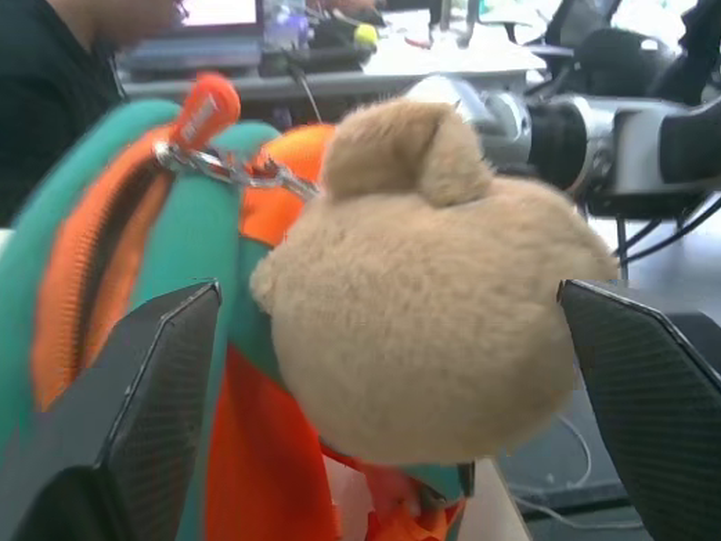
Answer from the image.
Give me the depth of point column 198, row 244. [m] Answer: 0.131 meters
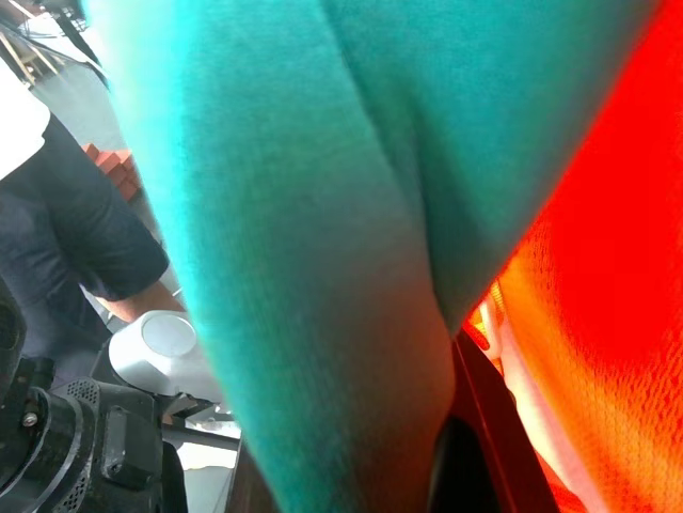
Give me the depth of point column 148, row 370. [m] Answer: 0.355 meters
